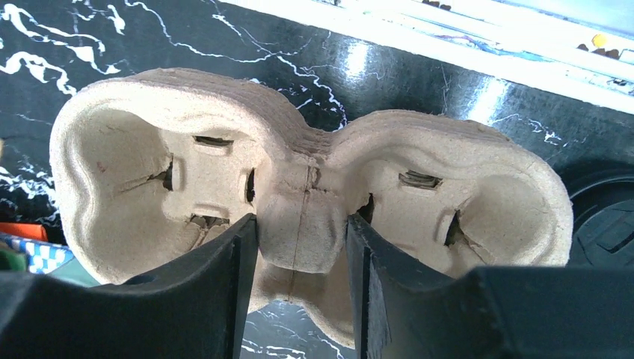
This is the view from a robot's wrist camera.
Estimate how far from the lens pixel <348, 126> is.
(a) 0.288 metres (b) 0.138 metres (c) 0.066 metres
b

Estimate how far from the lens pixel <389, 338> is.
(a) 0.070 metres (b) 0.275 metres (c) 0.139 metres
a

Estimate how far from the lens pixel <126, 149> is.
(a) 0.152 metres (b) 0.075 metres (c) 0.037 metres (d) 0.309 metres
a

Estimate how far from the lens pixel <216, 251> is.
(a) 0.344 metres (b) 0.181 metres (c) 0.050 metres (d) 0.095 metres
d

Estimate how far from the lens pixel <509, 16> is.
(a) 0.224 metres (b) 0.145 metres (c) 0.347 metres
a

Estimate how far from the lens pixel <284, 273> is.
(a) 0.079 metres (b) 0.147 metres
b

